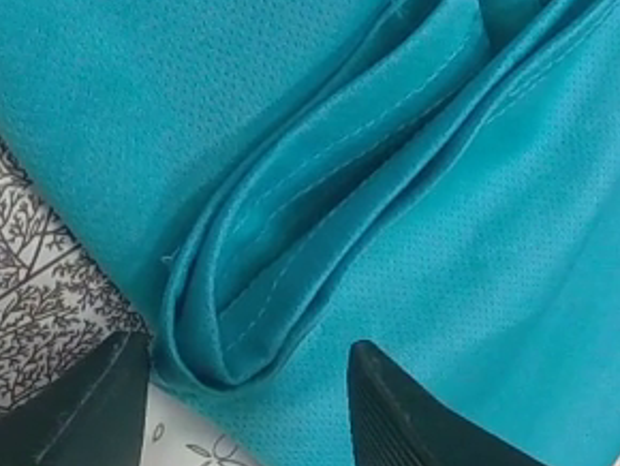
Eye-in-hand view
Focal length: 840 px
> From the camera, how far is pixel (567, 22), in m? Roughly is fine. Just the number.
0.17
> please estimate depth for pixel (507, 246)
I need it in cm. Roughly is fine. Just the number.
20
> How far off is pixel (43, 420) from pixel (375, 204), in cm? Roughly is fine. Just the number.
8
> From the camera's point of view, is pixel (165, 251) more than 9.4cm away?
Yes.
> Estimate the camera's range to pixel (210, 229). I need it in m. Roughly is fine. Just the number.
0.15
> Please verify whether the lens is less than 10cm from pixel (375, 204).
No.
